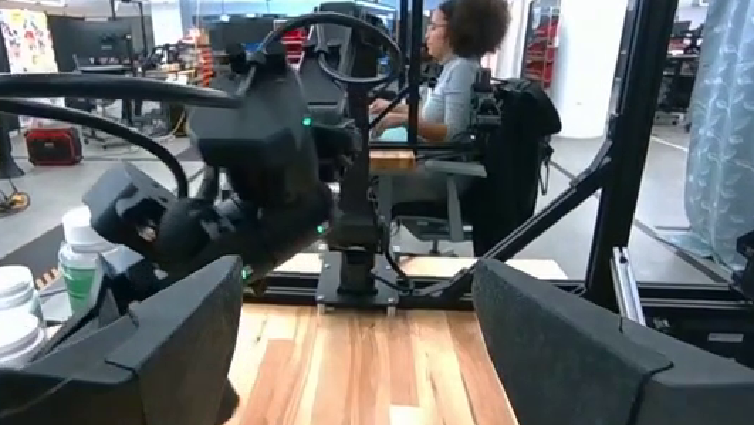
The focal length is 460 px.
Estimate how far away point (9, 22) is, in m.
5.055
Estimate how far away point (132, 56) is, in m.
5.390
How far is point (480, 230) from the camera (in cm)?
175.5
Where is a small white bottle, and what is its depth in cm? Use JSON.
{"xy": [2, 287], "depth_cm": 27.7}
